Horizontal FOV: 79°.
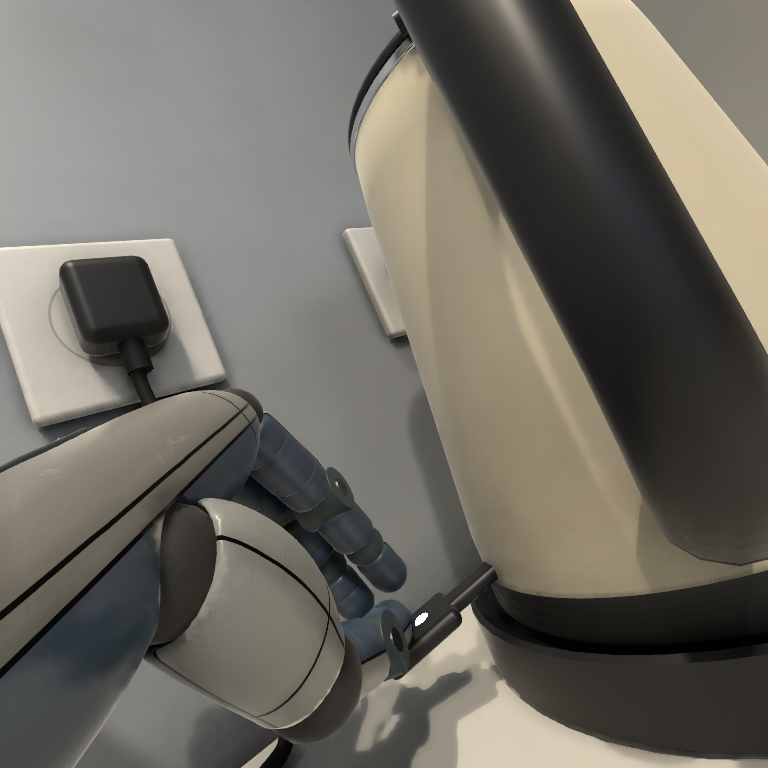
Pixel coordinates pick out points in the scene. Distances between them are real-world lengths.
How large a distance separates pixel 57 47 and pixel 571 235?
0.336 meters

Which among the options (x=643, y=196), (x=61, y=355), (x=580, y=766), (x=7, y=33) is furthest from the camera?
(x=7, y=33)

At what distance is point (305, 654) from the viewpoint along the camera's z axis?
0.085 metres

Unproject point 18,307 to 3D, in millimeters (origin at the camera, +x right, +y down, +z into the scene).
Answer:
(-159, -33, 202)

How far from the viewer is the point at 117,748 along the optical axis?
178 mm

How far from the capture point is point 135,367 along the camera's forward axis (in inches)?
7.90

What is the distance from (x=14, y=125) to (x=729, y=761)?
36.5 centimetres

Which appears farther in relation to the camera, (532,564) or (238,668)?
(532,564)

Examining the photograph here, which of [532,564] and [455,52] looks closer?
[455,52]

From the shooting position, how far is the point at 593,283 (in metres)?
0.064

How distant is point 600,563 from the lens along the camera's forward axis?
123mm

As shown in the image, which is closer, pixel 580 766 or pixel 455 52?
pixel 455 52

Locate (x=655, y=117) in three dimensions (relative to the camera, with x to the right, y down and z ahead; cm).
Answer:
(7.5, -7.4, 12.8)

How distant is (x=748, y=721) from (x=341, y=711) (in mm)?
86

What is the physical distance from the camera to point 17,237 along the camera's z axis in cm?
21.9

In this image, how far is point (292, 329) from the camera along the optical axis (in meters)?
0.282

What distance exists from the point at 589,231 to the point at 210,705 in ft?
0.759

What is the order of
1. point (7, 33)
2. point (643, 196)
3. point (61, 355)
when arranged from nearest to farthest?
1. point (643, 196)
2. point (61, 355)
3. point (7, 33)

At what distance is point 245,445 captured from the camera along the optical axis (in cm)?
10.7

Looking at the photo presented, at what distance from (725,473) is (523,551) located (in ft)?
0.296

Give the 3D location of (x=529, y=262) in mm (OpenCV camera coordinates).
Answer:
(24, -20, 76)

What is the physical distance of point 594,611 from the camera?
0.414 feet

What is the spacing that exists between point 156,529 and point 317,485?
0.242 ft
